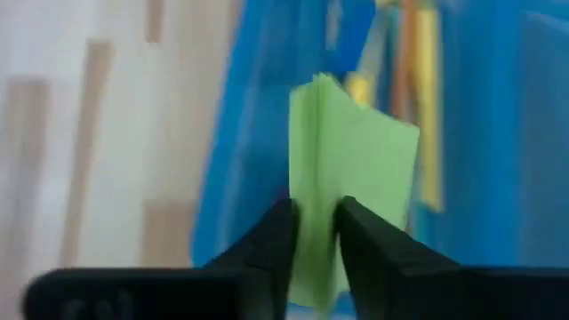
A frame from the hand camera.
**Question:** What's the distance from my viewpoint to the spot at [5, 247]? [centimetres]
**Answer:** 15.6 centimeters.

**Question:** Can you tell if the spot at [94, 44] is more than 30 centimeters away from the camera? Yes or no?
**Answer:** No.

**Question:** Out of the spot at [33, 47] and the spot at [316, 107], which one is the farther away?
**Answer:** The spot at [33, 47].

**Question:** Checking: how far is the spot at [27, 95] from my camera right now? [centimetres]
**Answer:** 17.1 centimeters.

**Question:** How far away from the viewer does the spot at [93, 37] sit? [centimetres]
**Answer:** 18.0 centimeters.

